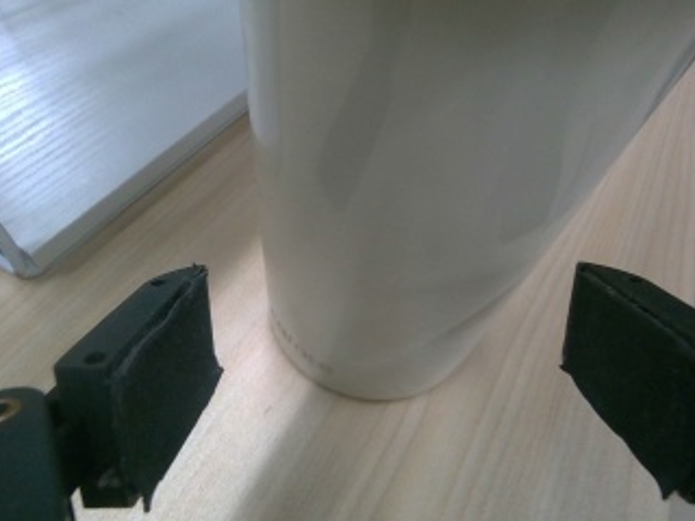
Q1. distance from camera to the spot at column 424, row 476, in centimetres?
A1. roughly 15.1 centimetres

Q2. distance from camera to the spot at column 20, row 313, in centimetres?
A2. roughly 16.7 centimetres

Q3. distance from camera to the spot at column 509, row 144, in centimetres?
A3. roughly 7.8 centimetres

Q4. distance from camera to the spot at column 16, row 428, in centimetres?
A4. roughly 5.6 centimetres

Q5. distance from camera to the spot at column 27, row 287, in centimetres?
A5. roughly 17.4 centimetres

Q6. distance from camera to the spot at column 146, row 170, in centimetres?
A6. roughly 19.9 centimetres

